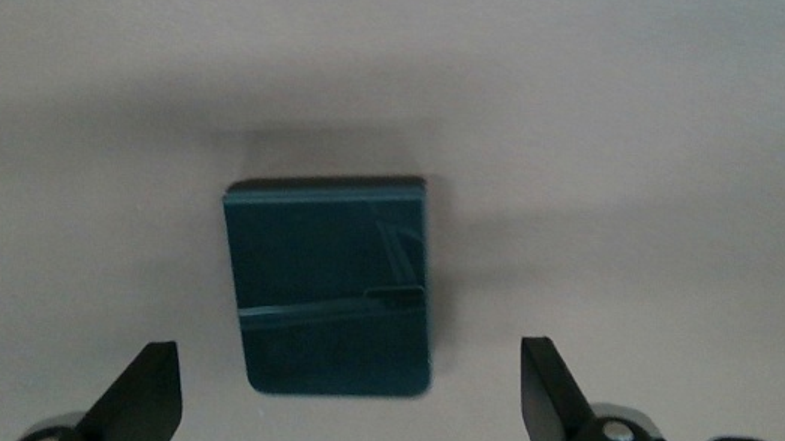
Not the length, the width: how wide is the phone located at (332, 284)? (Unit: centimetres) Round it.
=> 7
